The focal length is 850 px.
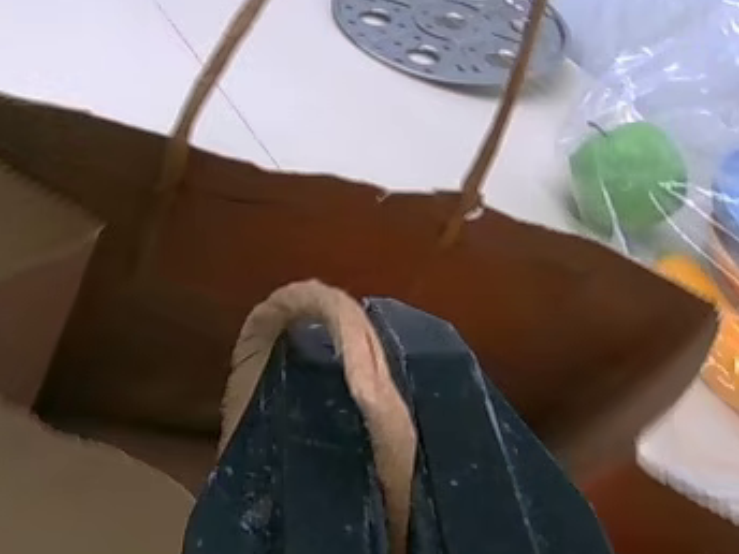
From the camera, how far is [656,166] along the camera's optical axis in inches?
21.49

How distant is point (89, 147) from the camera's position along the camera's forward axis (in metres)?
0.21

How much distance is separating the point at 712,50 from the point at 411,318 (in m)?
0.56

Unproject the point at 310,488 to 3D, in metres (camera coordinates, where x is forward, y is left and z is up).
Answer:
(0.064, 0.005, -0.016)

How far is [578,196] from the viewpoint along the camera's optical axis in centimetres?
56.6

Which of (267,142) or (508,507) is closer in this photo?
(508,507)

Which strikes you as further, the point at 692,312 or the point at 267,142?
the point at 267,142

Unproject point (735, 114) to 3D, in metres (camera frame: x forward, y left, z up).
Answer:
(0.577, -0.237, 0.106)

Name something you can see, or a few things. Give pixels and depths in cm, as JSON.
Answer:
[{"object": "round metal disc", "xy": [439, 20], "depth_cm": 73.1}]

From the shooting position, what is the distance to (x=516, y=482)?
2.66 inches

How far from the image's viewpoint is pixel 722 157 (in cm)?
56.3

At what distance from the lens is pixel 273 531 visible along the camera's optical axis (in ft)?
0.20

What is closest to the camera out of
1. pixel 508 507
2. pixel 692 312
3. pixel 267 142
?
pixel 508 507

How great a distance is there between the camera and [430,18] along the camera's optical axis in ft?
2.40

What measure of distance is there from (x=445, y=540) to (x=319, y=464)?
11 mm

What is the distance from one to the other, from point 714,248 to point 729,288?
0.094 ft

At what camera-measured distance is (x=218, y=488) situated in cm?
6.7
